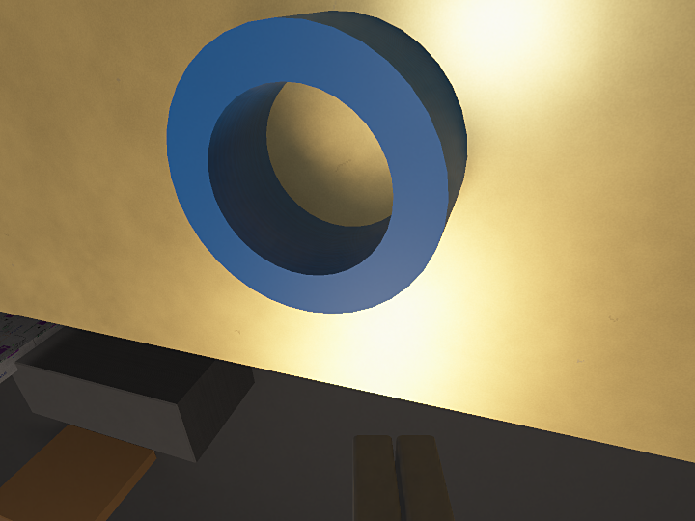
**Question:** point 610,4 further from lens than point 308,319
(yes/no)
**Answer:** No

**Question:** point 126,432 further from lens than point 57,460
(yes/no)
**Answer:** No

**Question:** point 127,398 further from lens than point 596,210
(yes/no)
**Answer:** Yes

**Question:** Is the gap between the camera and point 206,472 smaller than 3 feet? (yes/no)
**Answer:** No

